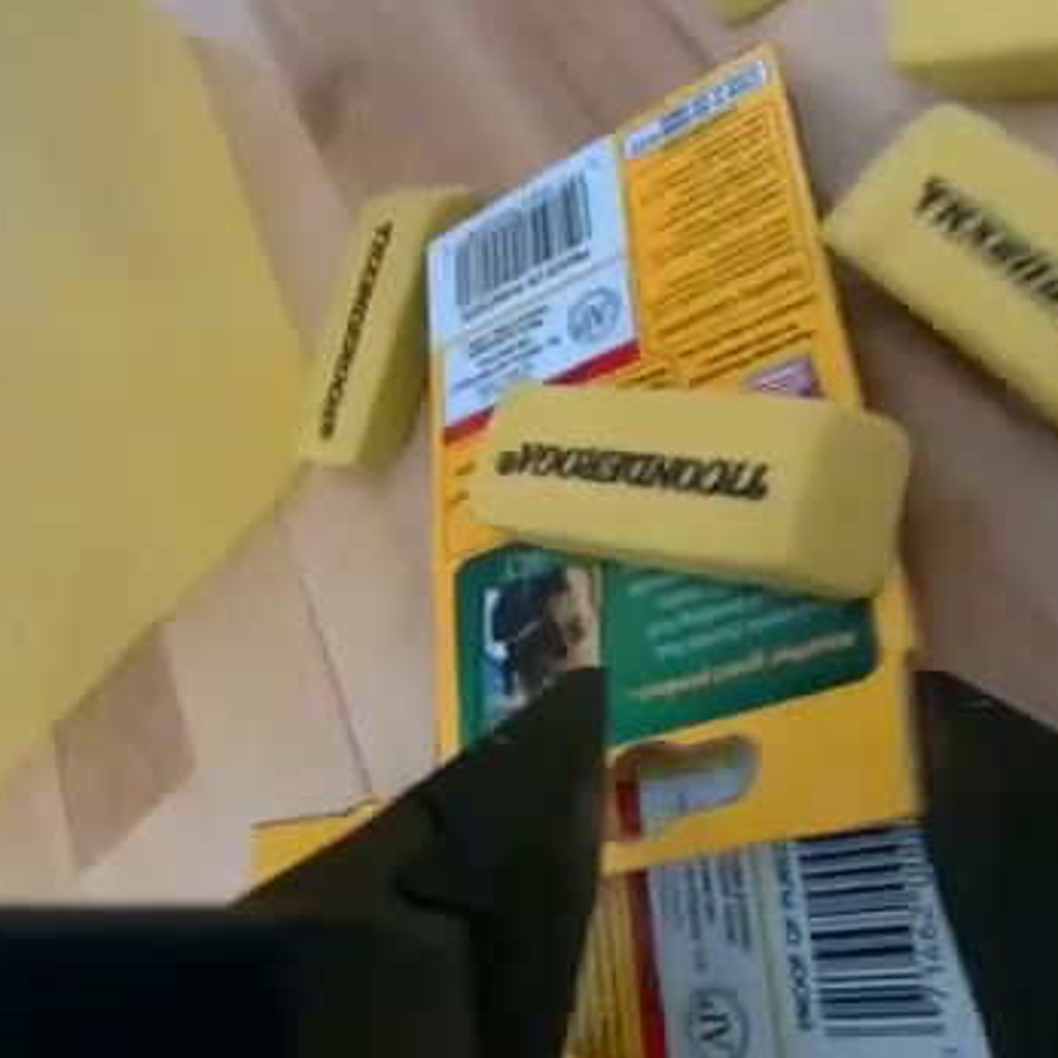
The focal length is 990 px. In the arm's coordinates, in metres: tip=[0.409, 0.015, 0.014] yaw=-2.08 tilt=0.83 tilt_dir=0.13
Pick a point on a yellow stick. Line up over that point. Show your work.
Yellow stick: at (681, 486)
Going straight down, the gripper lands at: (800, 716)
Offset right in the image: about -0.010 m
Offset up in the image: about 0.028 m
Image right, in the arm's axes = (cos(yaw), sin(yaw)) = (cos(-2.08), sin(-2.08)) = (-0.487, -0.873)
Image up, in the arm's axes = (-sin(yaw), cos(yaw)) = (0.873, -0.487)
Move = offset right * image right + offset up * image up = -0.010 * (-0.487, -0.873) + 0.028 * (0.873, -0.487) = (0.029, -0.005) m
New position = tip + move = (0.409, 0.015) + (0.029, -0.005) = (0.438, 0.010) m
Length of the move = sqrt(0.029^2 + (-0.005)^2) = 0.029 m
Already lined up (within 0.02 m)? 0.029 >= 0.02, so no
